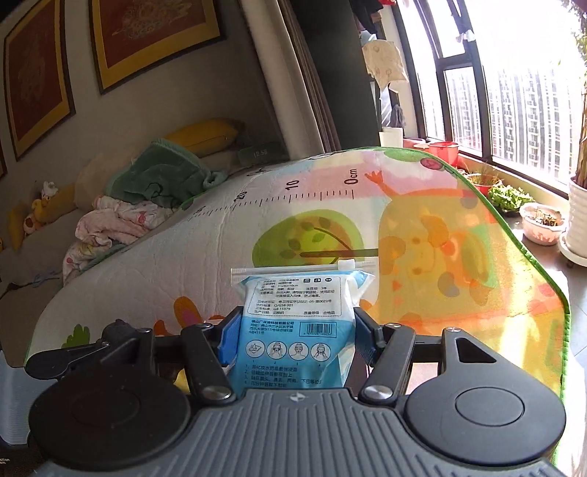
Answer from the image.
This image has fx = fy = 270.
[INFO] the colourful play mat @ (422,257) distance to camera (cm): 37.2
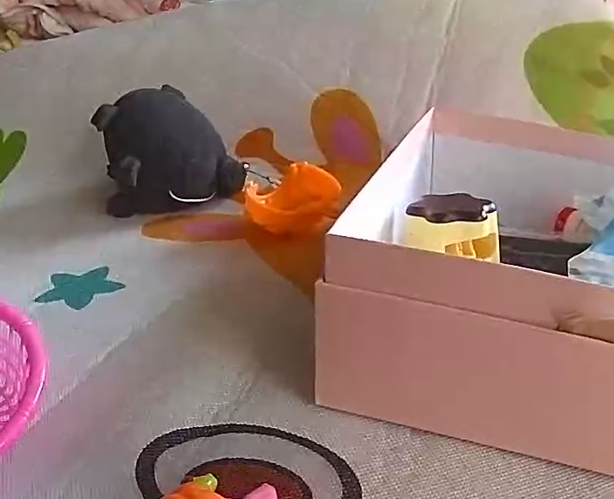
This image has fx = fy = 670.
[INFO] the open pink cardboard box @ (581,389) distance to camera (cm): 20.0
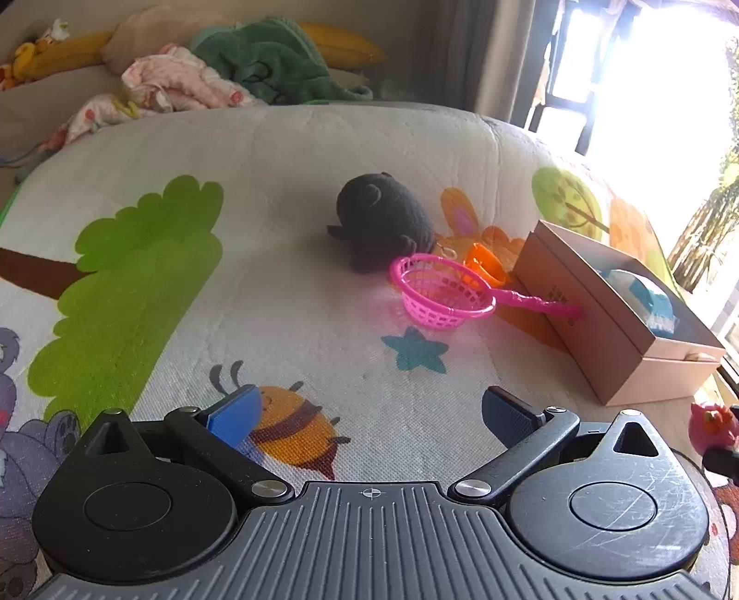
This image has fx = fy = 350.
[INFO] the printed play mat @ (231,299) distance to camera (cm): 22.0
